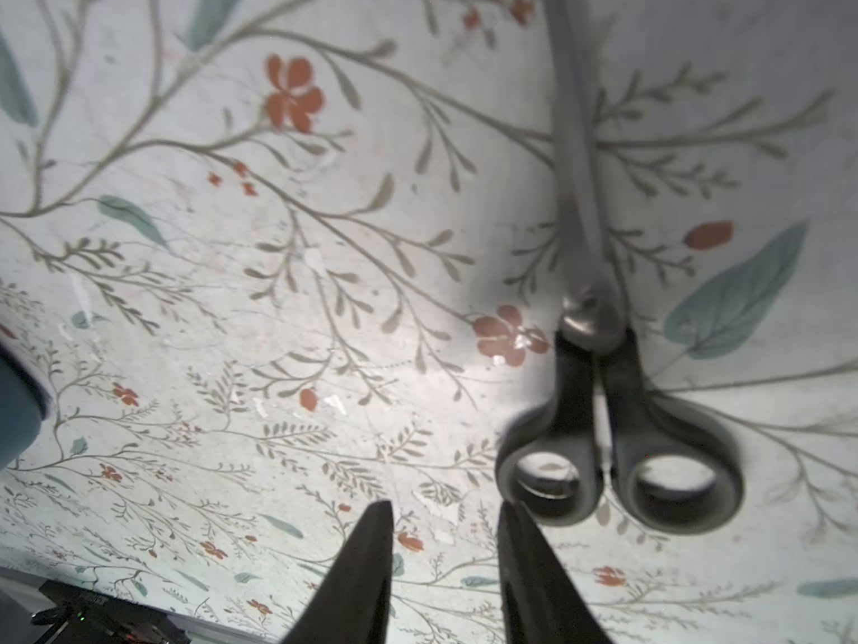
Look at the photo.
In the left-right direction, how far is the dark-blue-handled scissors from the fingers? 1.1 inches to the right
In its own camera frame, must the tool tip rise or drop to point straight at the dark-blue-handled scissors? Up
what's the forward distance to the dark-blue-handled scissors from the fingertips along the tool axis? 0.7 inches
